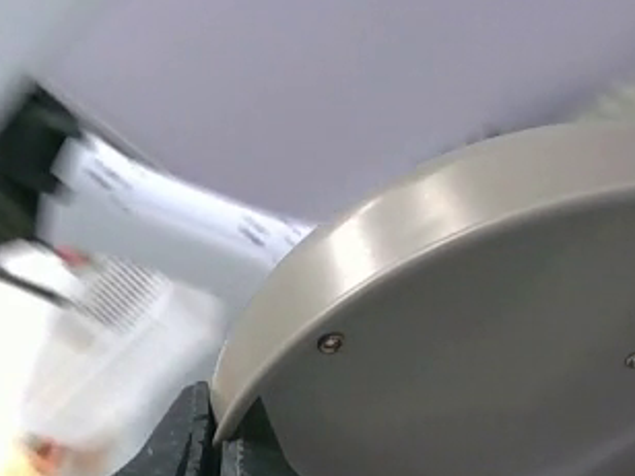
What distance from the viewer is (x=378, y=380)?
0.155m

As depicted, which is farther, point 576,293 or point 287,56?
point 287,56

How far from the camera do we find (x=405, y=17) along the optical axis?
2.432 feet

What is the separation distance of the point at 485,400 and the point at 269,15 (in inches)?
25.17

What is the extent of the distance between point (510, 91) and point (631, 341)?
0.645m

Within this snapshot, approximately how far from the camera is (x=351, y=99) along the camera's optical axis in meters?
0.803

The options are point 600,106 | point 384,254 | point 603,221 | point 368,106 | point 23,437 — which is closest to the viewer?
point 384,254

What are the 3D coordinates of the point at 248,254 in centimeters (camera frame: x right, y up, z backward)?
(-4.4, -1.1, -51.3)

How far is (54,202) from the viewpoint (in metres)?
0.494

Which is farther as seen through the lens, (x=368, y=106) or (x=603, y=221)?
(x=368, y=106)

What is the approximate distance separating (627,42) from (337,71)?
254 mm

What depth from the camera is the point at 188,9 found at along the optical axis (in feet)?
2.501

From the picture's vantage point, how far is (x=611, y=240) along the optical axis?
5.66 inches

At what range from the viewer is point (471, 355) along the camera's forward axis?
15.8cm

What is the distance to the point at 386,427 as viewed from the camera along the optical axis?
0.166 meters

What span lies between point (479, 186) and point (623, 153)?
0.062 ft

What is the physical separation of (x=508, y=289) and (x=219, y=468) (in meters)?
0.067

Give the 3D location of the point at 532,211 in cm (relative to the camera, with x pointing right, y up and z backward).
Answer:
(2.6, 0.3, -10.1)

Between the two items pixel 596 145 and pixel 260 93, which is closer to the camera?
pixel 596 145

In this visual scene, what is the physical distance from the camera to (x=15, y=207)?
0.479 metres

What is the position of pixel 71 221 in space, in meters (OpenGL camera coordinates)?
(-0.155, 0.010, -0.500)

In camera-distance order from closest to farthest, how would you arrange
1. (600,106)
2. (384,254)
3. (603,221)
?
(384,254), (603,221), (600,106)

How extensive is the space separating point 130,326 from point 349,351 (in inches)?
30.05
